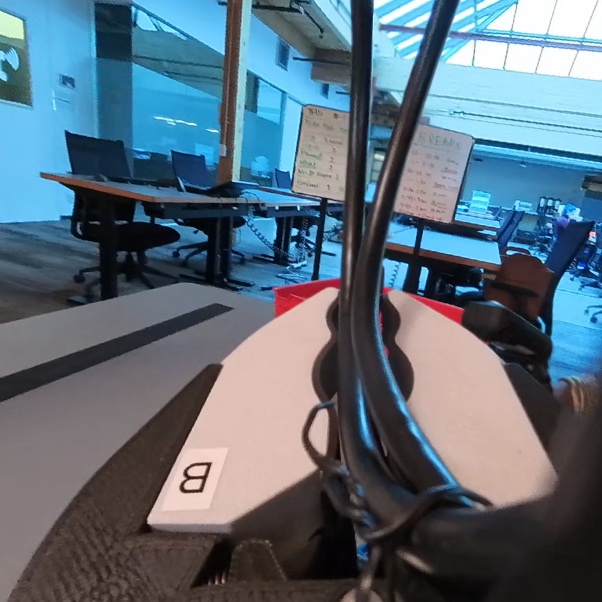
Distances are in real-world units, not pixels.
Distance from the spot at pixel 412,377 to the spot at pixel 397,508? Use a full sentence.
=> A straight line from the spot at pixel 397,508 to the spot at pixel 412,377 would be 3.2 centimeters long.
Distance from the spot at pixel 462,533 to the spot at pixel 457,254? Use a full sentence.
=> A straight line from the spot at pixel 457,254 to the spot at pixel 462,533 would be 194.3 centimeters long.
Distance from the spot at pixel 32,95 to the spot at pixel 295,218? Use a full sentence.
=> A straight line from the spot at pixel 295,218 to the spot at pixel 32,95 would be 293.7 centimeters long.
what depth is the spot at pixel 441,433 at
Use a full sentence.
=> Along the camera's viewing axis, the spot at pixel 441,433 is 7.3 centimeters out.
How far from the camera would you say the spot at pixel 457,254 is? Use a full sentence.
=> The z-distance from the camera to the spot at pixel 457,254 is 184.1 centimeters.
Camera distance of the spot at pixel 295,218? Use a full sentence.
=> Measured from the camera, the spot at pixel 295,218 is 493.1 centimeters away.
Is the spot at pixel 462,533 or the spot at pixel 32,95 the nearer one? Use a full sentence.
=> Between the spot at pixel 462,533 and the spot at pixel 32,95, the one that comes first in depth is the spot at pixel 462,533.
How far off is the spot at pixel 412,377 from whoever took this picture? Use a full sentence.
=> The spot at pixel 412,377 sits 8.7 centimeters from the camera.
